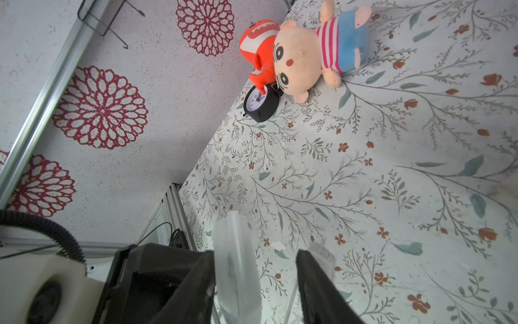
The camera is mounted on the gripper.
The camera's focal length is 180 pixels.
fingertips to the alarm clock, forward component along the approach axis only, in inches?
14.9 in
